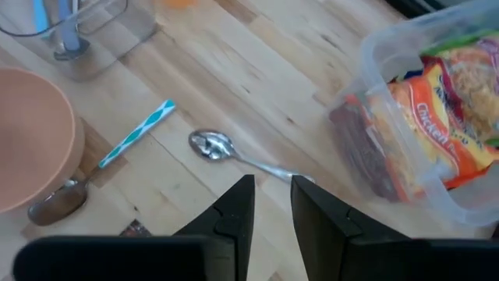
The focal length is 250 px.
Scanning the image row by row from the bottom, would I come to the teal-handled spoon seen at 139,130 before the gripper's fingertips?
no

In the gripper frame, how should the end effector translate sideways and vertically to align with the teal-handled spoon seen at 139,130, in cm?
left: 15.2 / down: 4.4

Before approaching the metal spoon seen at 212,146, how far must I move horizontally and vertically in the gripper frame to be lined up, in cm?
left: 6.2 / down: 6.8

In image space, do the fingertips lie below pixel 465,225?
no

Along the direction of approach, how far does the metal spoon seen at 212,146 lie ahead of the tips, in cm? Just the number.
21.6

